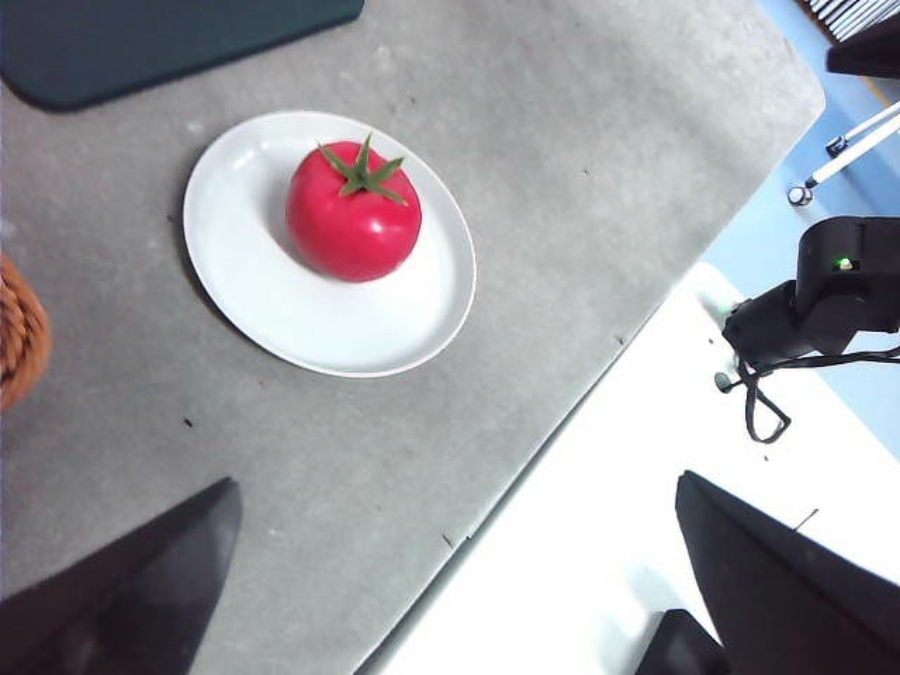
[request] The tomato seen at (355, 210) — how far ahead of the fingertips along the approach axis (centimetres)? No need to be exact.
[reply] About 25 cm
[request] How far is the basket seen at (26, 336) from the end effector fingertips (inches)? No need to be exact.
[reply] About 9 in
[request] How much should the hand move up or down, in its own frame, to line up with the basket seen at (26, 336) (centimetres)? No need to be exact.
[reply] 2 cm down
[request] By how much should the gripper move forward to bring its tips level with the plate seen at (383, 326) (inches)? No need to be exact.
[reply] About 11 in
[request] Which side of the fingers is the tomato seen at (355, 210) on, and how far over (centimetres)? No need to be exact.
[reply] 6 cm to the left
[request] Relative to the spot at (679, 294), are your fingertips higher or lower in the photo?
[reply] Lower
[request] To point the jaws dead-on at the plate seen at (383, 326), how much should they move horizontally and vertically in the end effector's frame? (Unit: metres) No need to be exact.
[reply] 0.05 m to the left, then 0.07 m down
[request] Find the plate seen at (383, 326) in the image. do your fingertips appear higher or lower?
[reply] Lower
